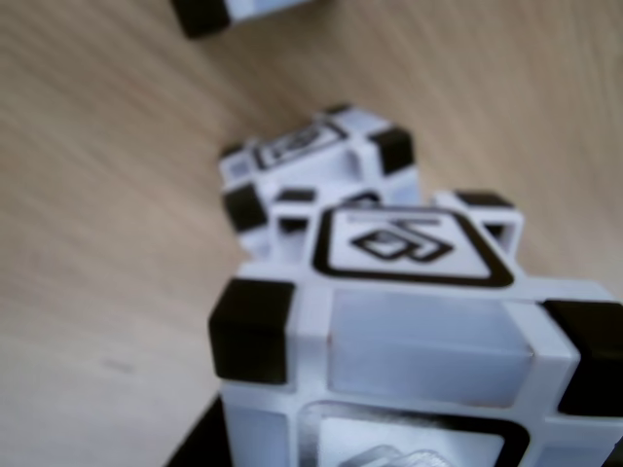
Compute the depth of pixel <284, 130> in camera coordinates. Report lengths in inches.
=> about 4.0 in
How much distance separates the camera from pixel <281, 15>? Report lengths in inches.
=> about 3.4 in
Pixel <281, 15> and pixel <284, 130>: distance? Report lengths in inches.
=> about 1.5 in
